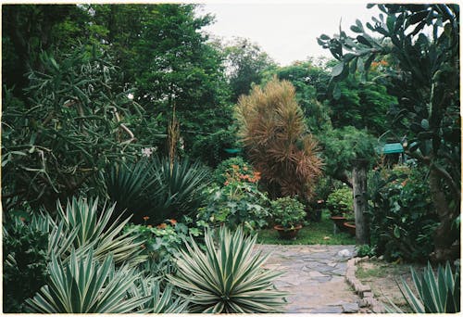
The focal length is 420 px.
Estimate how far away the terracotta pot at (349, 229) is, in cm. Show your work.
Endpoints: (351, 222), (351, 235)
Actual span ≈ 26.3 cm
Apparent span = 235 - 222 = 13 px
Depth = focal length × actual span / apparent span = 420 × 26.3 / 13 = 849.7 cm
